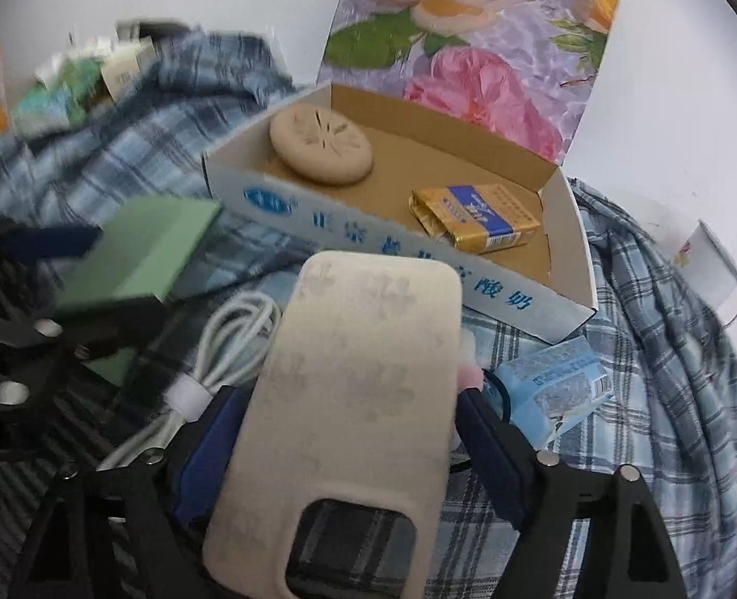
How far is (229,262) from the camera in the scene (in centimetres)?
15.8

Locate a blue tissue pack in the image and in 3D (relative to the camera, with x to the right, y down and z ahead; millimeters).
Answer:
(558,384), at (84, 37, 121)

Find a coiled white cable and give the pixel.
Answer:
(232, 336)

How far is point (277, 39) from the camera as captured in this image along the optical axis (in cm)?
34.2

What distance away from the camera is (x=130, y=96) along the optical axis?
0.678 ft

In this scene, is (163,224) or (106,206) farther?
(106,206)

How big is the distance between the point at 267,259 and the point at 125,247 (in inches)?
3.00

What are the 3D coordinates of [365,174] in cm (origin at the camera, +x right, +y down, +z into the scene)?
(-0.1, -9.1, 22.3)

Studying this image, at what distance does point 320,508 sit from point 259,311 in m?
0.09

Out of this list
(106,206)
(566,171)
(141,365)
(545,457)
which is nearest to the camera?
(545,457)

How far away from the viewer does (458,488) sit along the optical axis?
115 mm

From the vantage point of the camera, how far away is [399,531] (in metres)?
0.10

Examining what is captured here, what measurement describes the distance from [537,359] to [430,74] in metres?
0.30

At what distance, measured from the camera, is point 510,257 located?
209mm

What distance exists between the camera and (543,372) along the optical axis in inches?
4.98

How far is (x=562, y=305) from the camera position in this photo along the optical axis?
146mm

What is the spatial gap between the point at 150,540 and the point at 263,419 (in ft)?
0.20

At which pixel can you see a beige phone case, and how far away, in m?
(348, 416), 0.100 m

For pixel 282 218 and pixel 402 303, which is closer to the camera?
pixel 402 303

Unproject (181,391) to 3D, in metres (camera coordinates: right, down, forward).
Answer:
(-0.066, 0.033, 0.098)
